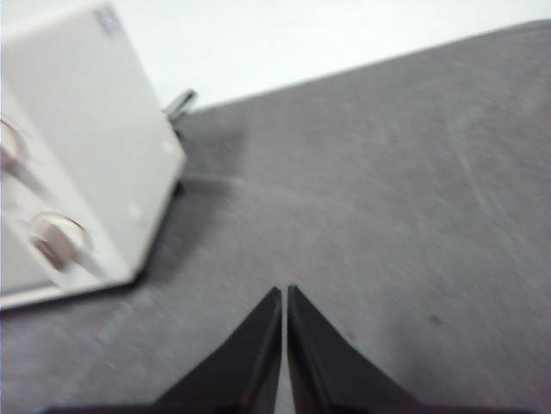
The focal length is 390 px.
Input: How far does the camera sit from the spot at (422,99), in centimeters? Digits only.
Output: 47.3
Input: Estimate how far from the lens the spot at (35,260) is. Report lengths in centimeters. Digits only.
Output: 28.3
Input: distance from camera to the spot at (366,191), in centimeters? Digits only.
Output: 34.3
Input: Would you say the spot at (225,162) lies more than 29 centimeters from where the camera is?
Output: yes
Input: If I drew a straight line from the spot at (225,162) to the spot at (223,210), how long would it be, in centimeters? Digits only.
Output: 11.1
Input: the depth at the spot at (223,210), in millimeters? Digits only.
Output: 383
